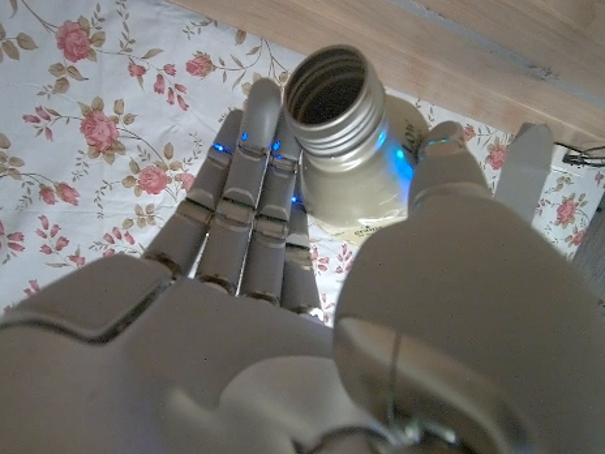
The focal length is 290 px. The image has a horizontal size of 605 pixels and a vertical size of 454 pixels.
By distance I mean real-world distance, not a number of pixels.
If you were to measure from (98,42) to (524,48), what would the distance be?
0.559 meters

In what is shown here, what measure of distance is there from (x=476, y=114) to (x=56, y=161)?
80.0 cm

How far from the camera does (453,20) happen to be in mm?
302

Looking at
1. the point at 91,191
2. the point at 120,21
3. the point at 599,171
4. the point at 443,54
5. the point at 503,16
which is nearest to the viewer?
the point at 503,16

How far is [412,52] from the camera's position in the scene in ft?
1.334

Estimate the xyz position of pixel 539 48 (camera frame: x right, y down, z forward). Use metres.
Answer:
(0.237, -0.166, 0.322)

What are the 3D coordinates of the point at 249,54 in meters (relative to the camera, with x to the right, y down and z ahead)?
(-0.094, -0.276, 0.501)

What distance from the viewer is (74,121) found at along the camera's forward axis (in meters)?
0.442

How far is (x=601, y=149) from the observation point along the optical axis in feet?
2.232

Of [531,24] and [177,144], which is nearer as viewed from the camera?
[531,24]

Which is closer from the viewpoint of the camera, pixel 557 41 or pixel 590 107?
pixel 557 41

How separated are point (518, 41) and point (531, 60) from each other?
51 millimetres

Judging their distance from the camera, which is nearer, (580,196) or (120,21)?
(120,21)

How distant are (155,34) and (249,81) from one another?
0.526 ft

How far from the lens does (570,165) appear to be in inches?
30.30

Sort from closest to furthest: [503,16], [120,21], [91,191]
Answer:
[503,16]
[120,21]
[91,191]

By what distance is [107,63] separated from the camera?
1.426ft

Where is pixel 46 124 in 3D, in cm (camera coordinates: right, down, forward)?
(-41.2, -15.2, 43.0)

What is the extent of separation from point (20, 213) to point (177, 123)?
0.306m

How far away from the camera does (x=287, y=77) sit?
534 millimetres

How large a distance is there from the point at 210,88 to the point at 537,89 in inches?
19.14

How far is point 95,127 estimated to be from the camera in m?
0.455

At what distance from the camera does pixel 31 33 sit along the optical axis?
393mm
